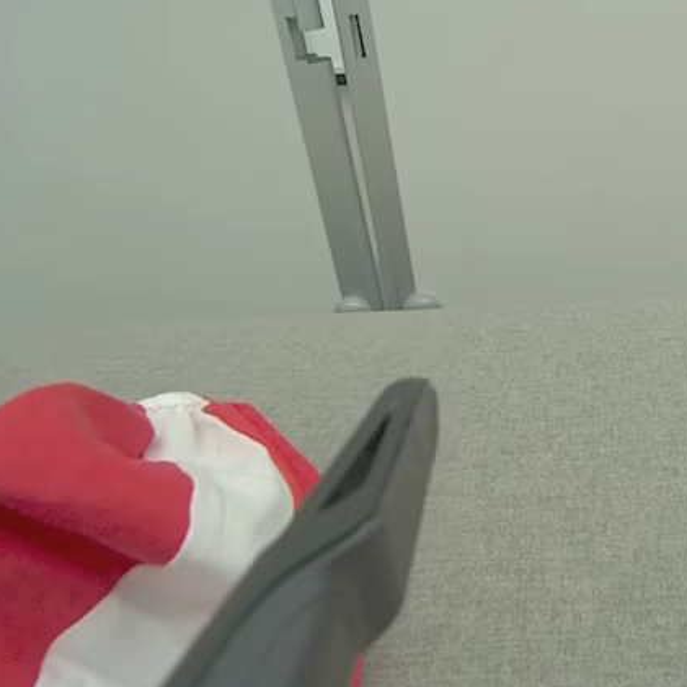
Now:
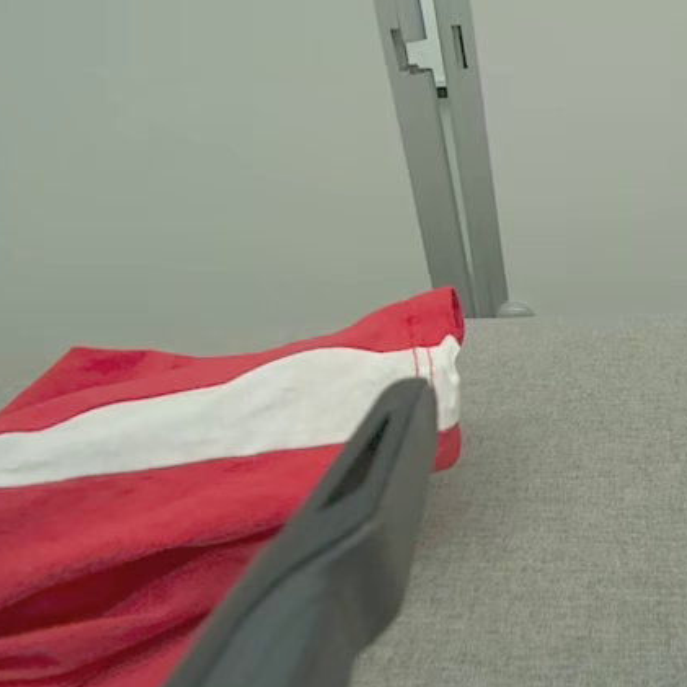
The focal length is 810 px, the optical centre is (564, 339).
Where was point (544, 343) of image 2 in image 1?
[432, 336]
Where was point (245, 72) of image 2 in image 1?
[137, 60]
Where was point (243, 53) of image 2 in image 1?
[135, 40]
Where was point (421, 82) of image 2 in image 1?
[320, 71]
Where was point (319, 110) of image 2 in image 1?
[215, 99]
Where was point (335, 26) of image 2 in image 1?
[229, 14]
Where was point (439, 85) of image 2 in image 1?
[338, 73]
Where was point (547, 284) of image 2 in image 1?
[454, 276]
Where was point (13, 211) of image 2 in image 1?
out of view
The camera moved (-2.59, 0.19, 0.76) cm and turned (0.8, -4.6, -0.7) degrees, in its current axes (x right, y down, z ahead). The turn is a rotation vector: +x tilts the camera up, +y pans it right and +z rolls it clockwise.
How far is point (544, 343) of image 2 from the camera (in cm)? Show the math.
Same point in image 1: (432, 336)
Lens distortion: small
Without the rotation = (432, 336) rotated by (-0.8, 4.6, 0.7) degrees = (498, 346)
Disparity in x = 498 − 544 = -46 px
Pixels from centre = 498 − 564 = -66 px
Depth = (focal length × move right − pixels from centre × move ahead) ÷ disparity = (810 × (-2.59) − (-66) × 0.76) ÷ (-46) = (-2097.9 − (-50.16)) ÷ (-46) = -2047.74 ÷ (-46) = 44.5 cm
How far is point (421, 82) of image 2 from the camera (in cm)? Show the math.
Same point in image 1: (320, 71)
Lens distortion: small
Without the rotation = (320, 71) rotated by (-0.8, 4.6, 0.7) degrees = (393, 86)
Disparity in x = 393 − 421 = -28 px
Pixels from centre = 393 − 564 = -171 px
Depth = (focal length × move right − pixels from centre × move ahead) ÷ disparity = (810 × (-2.59) − (-171) × 0.76) ÷ (-28) = (-2097.9 − (-129.96)) ÷ (-28) = -1967.94 ÷ (-28) = 70.3 cm
